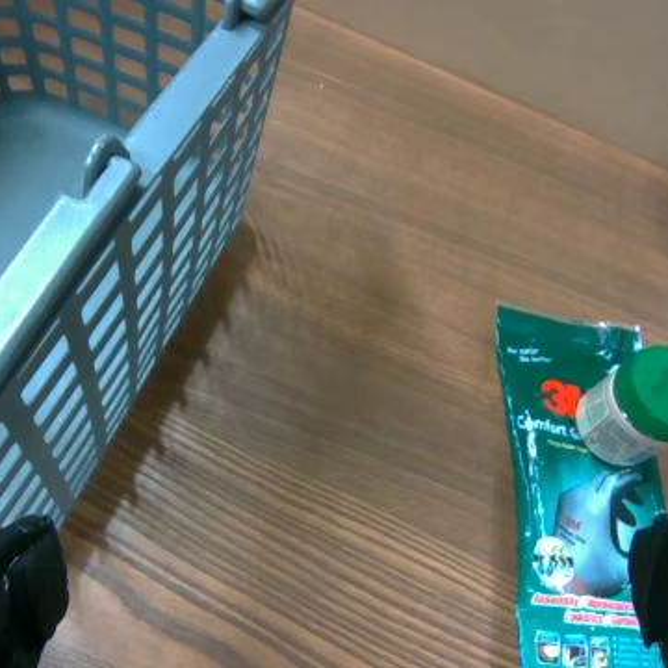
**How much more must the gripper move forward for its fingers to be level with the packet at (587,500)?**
Around 279 millimetres

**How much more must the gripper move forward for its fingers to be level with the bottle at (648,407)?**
Around 275 millimetres

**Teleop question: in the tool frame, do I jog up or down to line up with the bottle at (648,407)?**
Down

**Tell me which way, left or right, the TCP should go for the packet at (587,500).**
Right

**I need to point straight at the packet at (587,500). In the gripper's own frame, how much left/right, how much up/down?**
172 millimetres right / 236 millimetres down

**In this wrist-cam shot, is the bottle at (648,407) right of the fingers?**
Yes

